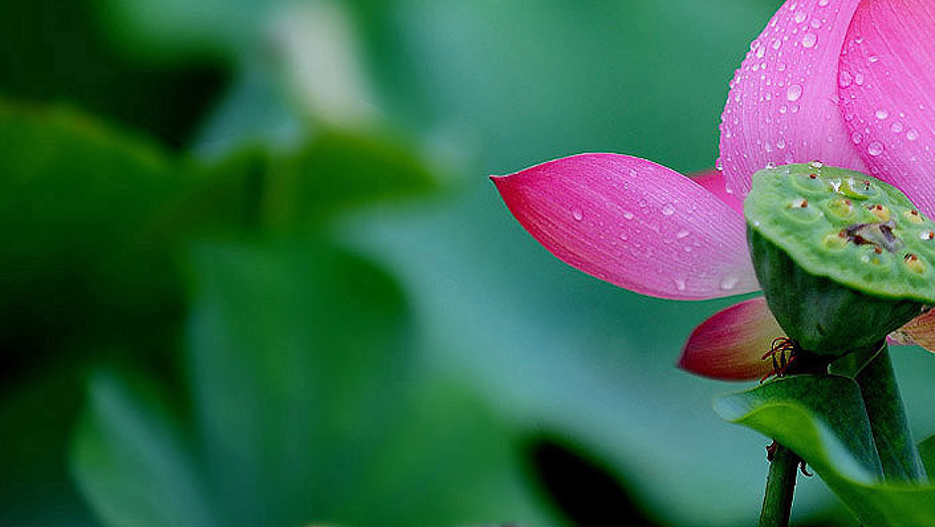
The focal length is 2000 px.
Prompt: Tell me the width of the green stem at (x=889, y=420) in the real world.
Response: 0.5 in

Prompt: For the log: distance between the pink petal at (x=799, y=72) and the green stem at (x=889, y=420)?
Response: 4.6 in

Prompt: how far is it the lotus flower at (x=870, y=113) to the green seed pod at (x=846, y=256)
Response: 3.0 in

